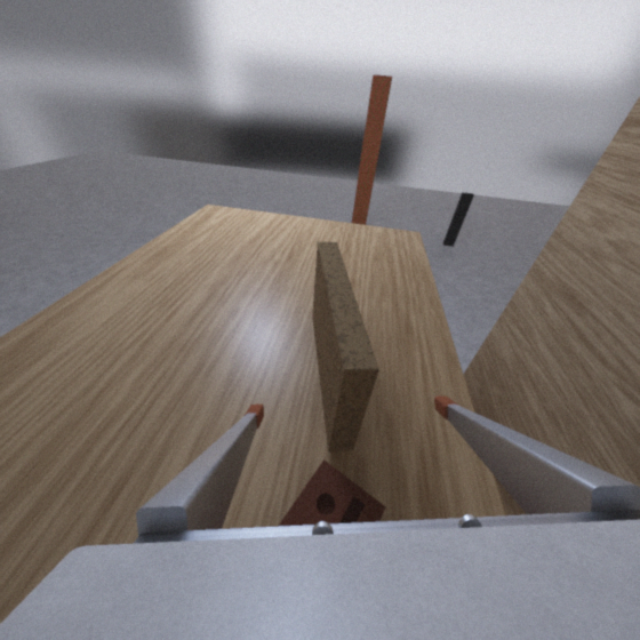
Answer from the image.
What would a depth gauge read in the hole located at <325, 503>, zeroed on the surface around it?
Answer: 0.8cm.
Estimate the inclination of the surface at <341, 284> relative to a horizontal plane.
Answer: 0 deg.
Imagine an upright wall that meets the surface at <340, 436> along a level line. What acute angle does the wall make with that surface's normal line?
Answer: 90 deg.
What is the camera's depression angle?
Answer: 40 deg.
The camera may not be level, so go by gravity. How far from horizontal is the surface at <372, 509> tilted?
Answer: 0 deg.
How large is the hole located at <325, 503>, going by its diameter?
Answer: 1.6cm.
